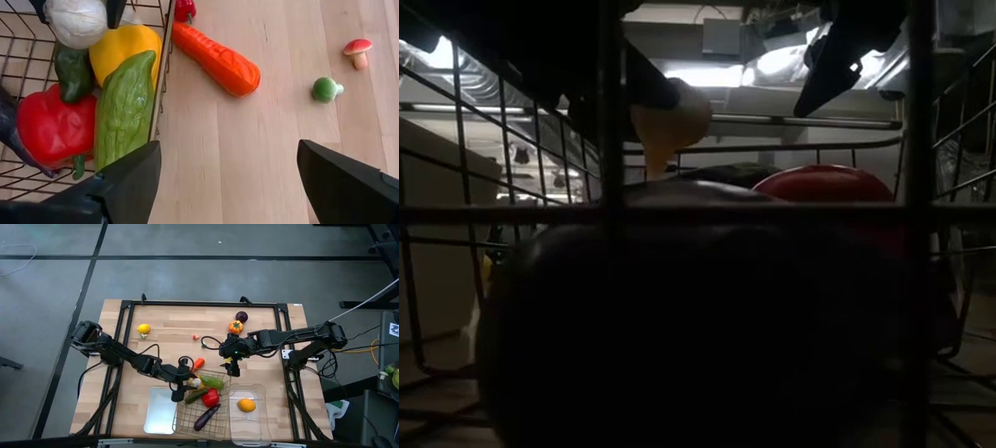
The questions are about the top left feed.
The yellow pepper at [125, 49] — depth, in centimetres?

23.8 cm

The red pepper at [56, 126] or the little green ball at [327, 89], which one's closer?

the red pepper

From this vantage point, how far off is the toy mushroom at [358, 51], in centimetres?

28.6 cm

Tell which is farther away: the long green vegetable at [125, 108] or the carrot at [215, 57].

the carrot

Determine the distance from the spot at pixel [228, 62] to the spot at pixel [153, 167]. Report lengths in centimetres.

20.2 cm

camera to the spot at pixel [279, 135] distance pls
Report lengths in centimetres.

28.5 cm

